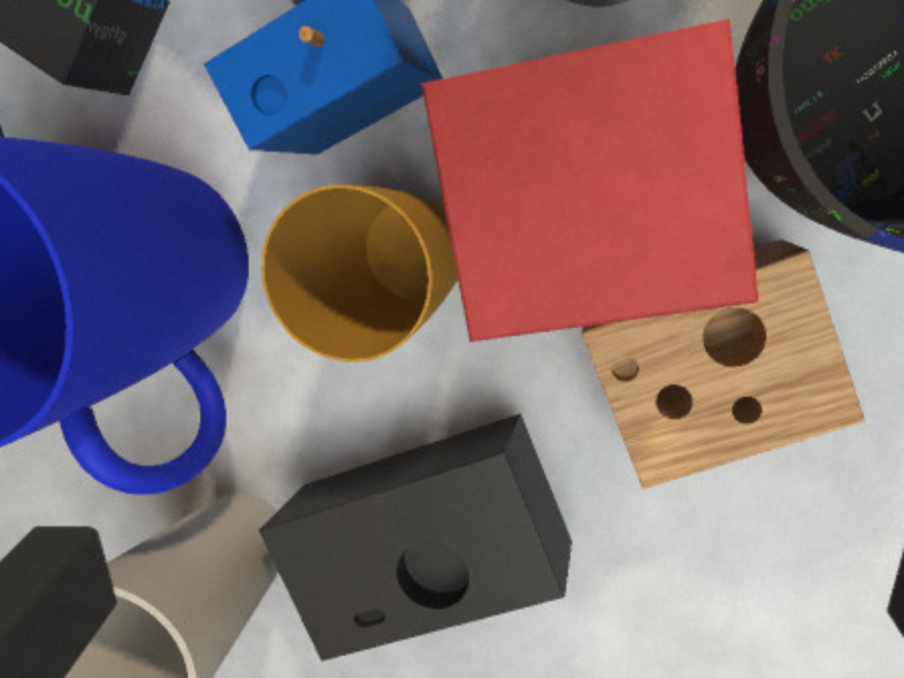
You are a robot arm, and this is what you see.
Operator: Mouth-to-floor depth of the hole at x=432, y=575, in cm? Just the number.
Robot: 1.1
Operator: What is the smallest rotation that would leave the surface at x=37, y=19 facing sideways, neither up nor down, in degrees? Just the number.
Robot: 90
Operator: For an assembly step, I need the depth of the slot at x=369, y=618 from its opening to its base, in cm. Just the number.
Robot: 0.4
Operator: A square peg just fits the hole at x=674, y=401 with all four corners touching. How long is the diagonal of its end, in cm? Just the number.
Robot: 1.3
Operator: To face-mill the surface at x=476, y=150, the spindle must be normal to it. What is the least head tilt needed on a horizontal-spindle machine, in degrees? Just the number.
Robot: 90
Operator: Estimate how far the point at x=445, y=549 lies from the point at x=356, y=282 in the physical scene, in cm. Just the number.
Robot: 11.3
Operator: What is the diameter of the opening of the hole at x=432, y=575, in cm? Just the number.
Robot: 2.9
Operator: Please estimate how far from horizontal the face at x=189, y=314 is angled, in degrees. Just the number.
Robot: 86
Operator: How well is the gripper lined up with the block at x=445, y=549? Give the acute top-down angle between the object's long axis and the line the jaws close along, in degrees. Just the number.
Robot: 22
